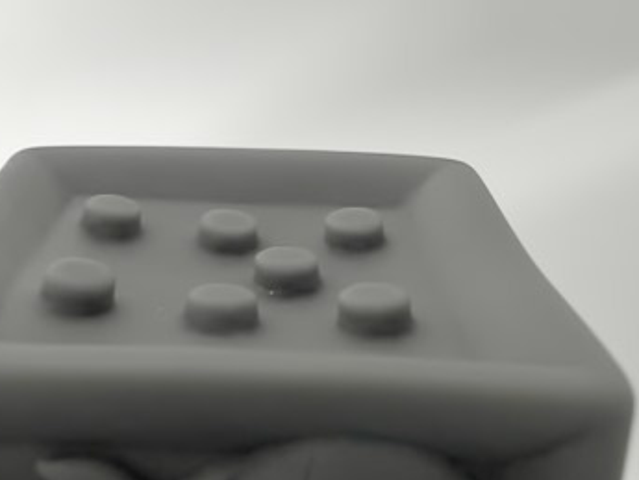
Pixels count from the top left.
How far back from the lens is the point at (113, 95)? (in millimetres) Return JSON. Answer: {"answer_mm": 237}
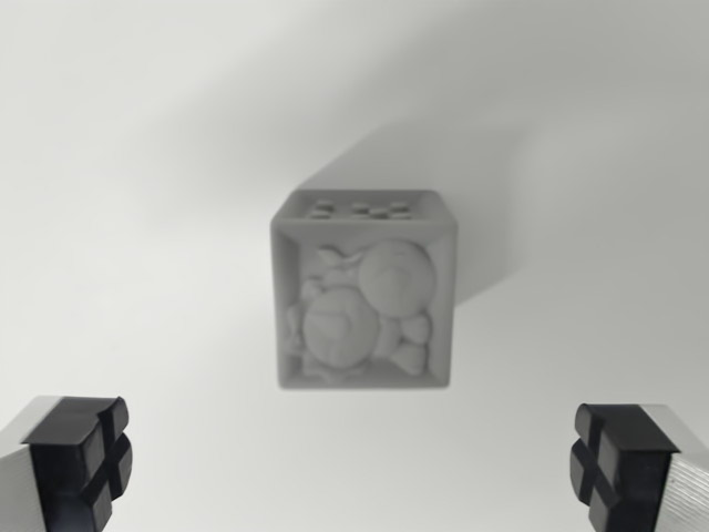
How far back from the lens is the point at (538, 498)? (in millimetres) Return JSON. Answer: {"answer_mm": 245}
